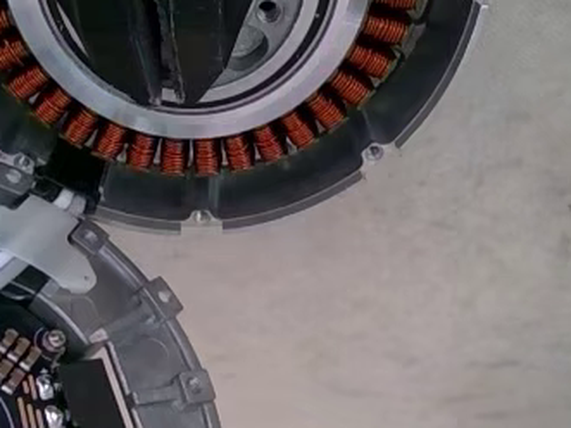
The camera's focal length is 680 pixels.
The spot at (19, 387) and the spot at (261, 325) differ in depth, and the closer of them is the spot at (19, 387).
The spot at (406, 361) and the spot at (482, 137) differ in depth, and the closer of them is the spot at (482, 137).
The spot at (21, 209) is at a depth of 110 mm.
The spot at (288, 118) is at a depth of 118 mm.
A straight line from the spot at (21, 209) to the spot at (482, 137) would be 98 mm long.
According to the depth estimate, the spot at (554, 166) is 158 mm from the camera.
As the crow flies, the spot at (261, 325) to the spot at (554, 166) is 83 mm.
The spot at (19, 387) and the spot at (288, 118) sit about 62 mm from each other.
